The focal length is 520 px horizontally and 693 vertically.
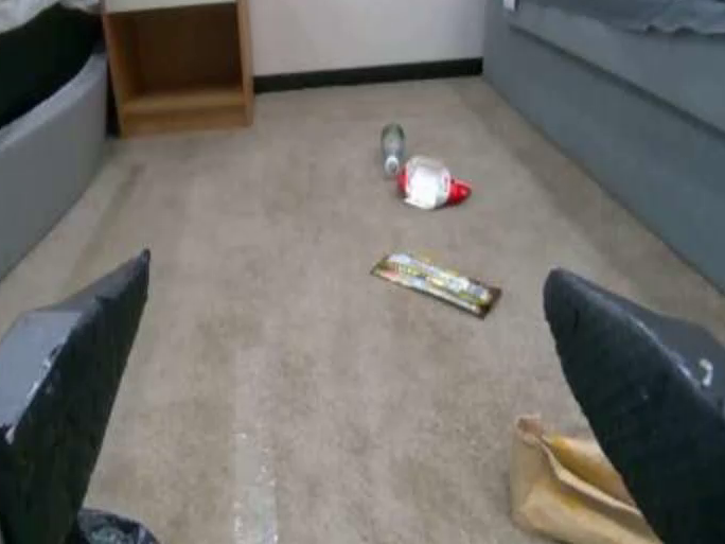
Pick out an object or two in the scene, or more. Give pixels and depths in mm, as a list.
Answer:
- tan paper bag [587, 514]: 529 mm
- red-white packet [430, 183]: 1123 mm
- small bottle [392, 145]: 1270 mm
- gold-green wrapper [437, 283]: 892 mm

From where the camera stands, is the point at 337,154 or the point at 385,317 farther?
the point at 337,154

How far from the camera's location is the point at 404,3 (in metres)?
1.818

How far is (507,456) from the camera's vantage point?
2.038 ft

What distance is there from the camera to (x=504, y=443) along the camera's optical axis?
0.638 metres

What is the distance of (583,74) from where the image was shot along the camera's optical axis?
3.971ft

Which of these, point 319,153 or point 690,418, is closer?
point 690,418

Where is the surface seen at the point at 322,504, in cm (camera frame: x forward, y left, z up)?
(56.4, 4.4, -19.1)

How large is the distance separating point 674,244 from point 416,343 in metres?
0.517

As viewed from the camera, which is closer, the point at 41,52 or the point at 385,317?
the point at 385,317

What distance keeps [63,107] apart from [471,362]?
0.960 metres

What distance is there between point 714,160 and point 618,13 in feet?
1.069

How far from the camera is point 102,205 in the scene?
44.81 inches

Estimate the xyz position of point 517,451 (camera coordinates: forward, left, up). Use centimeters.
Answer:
(54.8, -15.8, -13.8)

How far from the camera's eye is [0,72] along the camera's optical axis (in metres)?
0.932

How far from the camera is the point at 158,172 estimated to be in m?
1.293

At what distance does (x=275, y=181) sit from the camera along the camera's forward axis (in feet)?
4.064

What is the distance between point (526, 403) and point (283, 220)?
58.3 cm
